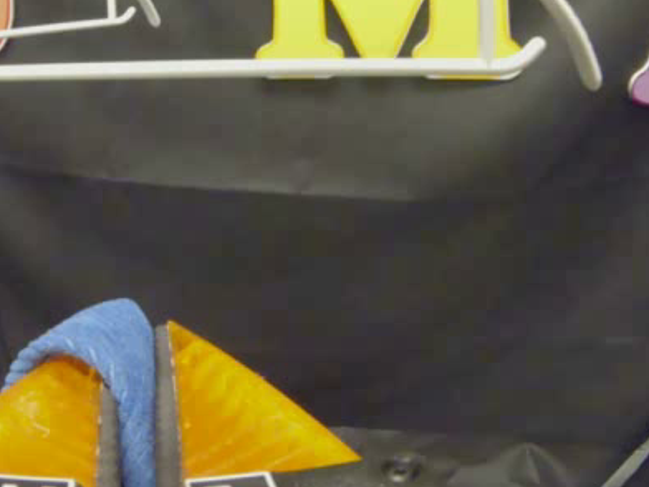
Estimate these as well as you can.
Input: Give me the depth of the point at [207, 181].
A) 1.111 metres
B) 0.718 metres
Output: B
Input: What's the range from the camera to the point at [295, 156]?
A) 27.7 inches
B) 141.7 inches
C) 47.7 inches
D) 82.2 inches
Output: A
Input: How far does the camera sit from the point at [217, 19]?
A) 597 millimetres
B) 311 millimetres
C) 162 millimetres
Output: A
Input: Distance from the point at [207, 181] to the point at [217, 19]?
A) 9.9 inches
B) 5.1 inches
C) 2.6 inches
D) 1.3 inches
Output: A
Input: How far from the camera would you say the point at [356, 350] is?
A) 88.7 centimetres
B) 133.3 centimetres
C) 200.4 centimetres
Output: A
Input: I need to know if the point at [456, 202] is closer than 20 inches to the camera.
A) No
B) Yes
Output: A
